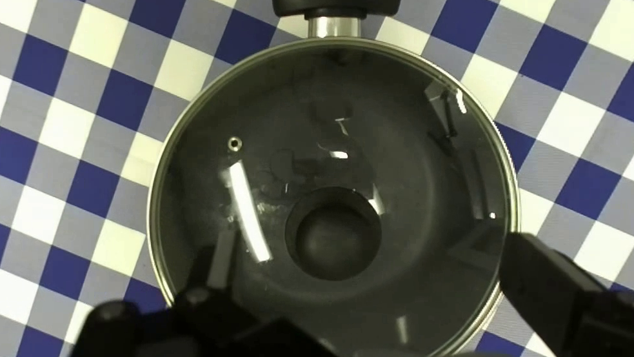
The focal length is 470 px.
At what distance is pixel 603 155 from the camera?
43.1cm

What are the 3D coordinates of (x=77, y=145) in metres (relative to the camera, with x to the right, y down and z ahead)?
(-0.223, -0.031, 0.426)

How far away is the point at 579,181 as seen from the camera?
1.423 ft

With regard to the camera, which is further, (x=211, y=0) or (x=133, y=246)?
(x=133, y=246)

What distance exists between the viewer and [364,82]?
33.5 cm

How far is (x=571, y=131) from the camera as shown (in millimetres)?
427

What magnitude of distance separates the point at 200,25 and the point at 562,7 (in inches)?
11.85

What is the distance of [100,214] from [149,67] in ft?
0.48

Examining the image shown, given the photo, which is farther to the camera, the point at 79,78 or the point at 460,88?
the point at 79,78

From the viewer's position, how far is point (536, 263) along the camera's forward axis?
14.6 cm

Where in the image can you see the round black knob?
[333, 239]

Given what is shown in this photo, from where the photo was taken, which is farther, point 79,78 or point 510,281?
point 79,78

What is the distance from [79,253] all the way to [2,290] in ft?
0.29

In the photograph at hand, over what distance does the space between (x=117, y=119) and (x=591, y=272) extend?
0.45 m

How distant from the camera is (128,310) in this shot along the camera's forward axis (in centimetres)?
10.3

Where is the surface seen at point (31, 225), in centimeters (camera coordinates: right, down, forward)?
(-27.5, 4.5, 43.7)

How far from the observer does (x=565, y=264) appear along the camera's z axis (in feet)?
0.45

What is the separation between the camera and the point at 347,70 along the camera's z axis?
328 millimetres
